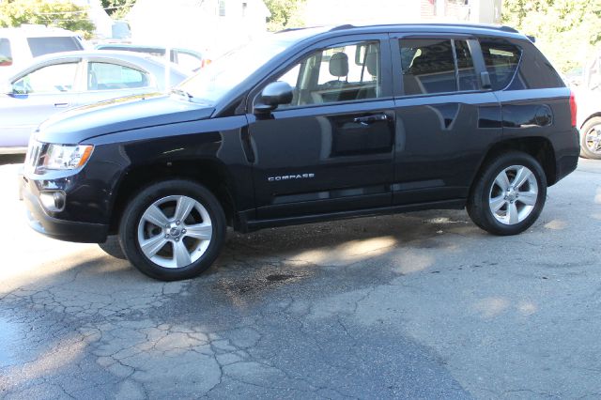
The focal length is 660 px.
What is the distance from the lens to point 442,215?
22.6 ft

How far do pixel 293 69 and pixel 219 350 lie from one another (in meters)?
2.35

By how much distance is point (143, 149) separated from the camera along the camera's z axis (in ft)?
15.4

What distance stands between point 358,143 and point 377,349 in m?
1.91

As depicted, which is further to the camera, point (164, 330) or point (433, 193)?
point (433, 193)

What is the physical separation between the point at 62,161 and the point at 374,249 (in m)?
2.67

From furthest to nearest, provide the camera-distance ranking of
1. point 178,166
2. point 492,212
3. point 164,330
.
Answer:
1. point 492,212
2. point 178,166
3. point 164,330

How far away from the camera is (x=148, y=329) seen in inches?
165

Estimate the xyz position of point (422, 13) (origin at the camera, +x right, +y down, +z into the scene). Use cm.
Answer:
(588, -902, 3194)

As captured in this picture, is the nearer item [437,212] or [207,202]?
[207,202]

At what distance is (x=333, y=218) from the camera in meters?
5.38

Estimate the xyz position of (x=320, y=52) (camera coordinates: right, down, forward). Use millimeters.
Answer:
(162, -1186, 5293)

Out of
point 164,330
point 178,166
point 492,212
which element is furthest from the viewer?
point 492,212

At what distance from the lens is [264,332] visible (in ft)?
13.5

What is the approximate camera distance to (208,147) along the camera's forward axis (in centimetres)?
485

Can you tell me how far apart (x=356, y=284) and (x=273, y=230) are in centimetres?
159

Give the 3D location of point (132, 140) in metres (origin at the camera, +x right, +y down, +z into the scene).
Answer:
(-1.19, -0.42, 4.68)

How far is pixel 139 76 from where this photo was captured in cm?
920

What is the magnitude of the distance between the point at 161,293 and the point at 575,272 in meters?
3.17

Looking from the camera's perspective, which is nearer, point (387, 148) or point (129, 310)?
point (129, 310)

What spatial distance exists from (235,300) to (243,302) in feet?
0.24

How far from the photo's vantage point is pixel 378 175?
17.7 feet

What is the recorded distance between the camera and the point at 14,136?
30.0 ft
